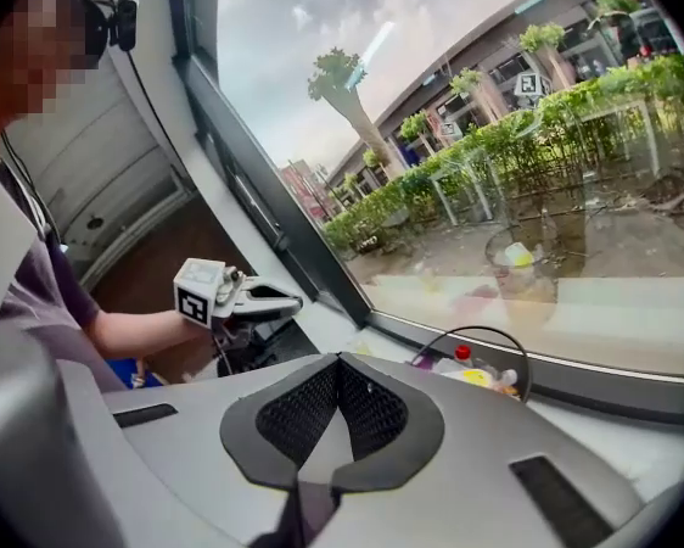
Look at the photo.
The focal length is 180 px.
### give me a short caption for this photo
gripper by a window overlooking greenery

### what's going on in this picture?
a gripper's black jaws are in the foreground beside a big window with trees and a hedge outside, while a person on the left holds another gripper-like device with a marker cube on it.

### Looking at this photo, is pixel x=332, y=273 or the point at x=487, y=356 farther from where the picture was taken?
Pixel x=332, y=273.

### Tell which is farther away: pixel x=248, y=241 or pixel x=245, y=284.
Pixel x=248, y=241.

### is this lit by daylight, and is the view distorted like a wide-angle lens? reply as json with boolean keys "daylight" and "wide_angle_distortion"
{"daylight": true, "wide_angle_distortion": true}

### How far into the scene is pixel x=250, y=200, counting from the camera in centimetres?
128.3 cm.

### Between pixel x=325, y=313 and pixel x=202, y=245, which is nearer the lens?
Pixel x=325, y=313.

